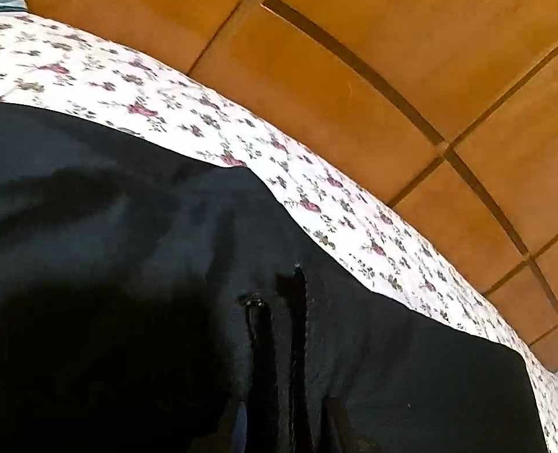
Seen from the camera, the surface at (89, 80) lies at a depth of 280 mm.
Seen from the camera, the surface at (300, 15) lies at a depth of 449 mm.
Seen from the camera, the surface at (25, 396) lies at a depth of 80 mm.
Seen from the camera, the surface at (379, 120) lies at a depth of 541 mm.
Seen from the camera, the surface at (4, 301) lies at a depth of 93 mm.
Seen from the camera, the surface at (289, 38) lies at a depth of 468 mm.
Looking through the camera, the surface at (206, 22) is about 446 mm away.
